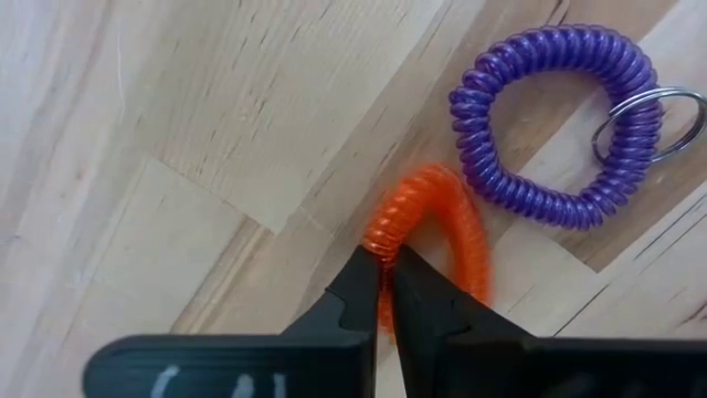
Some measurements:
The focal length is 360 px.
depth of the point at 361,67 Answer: 86 millimetres
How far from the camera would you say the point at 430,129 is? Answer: 92 millimetres
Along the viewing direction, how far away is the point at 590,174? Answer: 96 millimetres
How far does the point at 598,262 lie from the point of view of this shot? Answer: 106 millimetres
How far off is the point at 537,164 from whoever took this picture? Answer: 95 millimetres
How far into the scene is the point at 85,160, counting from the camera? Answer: 96 millimetres
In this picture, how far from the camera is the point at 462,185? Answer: 95 millimetres
